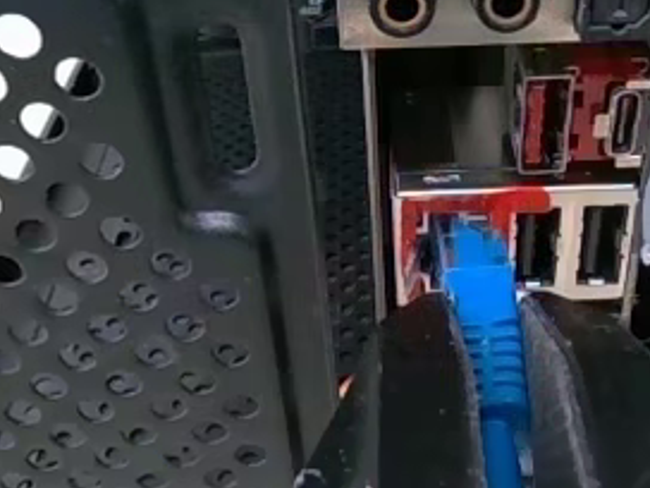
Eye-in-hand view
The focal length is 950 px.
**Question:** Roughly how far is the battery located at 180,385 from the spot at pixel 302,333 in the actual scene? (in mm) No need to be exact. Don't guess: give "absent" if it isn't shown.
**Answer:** absent

**Question:** How far into the scene is the spot at pixel 151,37, counting from the camera? (in mm) No need to be exact.
**Answer:** Maybe 108mm.

**Question:** Any port in view? (Y/N)
**Answer:** Y

